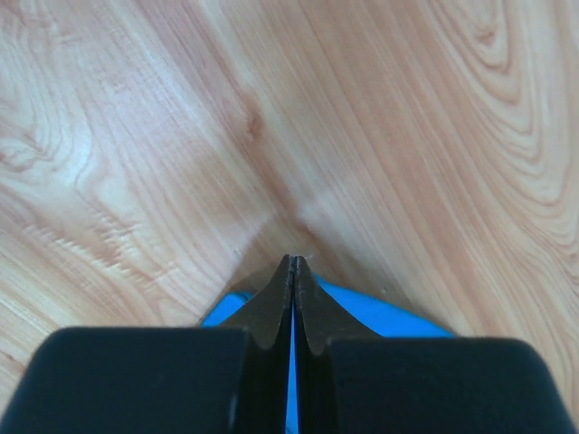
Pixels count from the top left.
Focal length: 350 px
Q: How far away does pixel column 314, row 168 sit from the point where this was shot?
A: Roughly 17.0cm from the viewpoint.
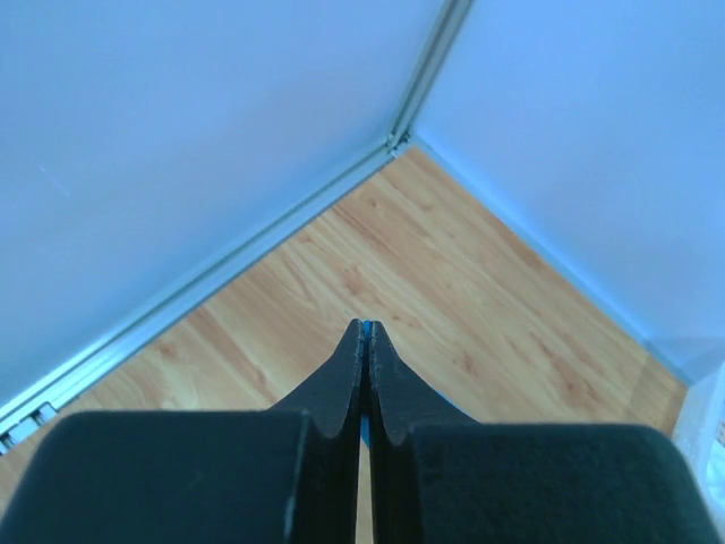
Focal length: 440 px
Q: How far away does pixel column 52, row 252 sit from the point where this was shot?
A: Roughly 36.0cm from the viewpoint.
